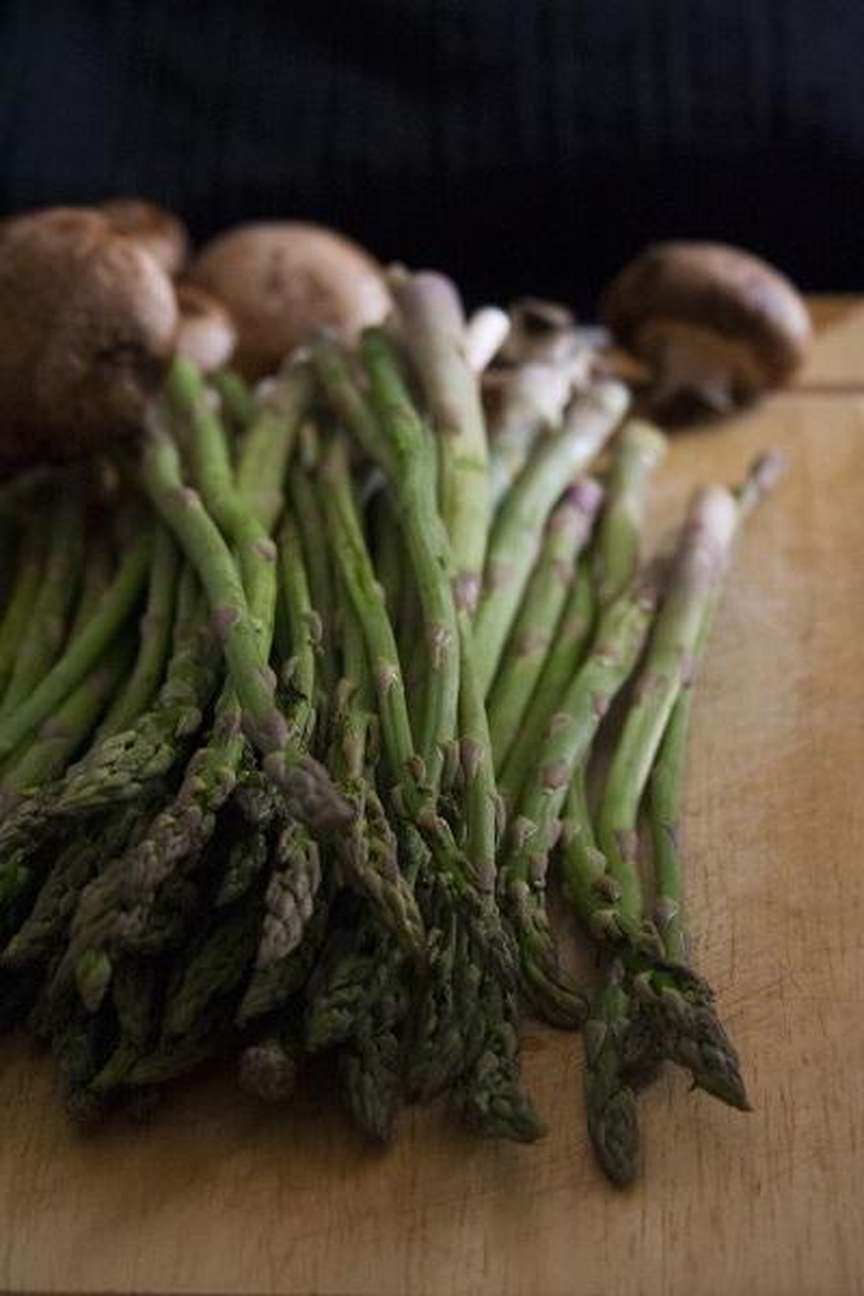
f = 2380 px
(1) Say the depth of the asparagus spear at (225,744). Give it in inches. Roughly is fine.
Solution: 19 inches
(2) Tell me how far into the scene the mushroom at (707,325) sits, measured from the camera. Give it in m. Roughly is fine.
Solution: 0.67 metres
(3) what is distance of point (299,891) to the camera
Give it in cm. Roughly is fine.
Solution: 46 centimetres
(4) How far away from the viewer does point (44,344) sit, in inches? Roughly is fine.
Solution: 23 inches
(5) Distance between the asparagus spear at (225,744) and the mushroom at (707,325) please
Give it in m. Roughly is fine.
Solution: 0.25 metres
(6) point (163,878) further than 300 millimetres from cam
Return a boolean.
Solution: true
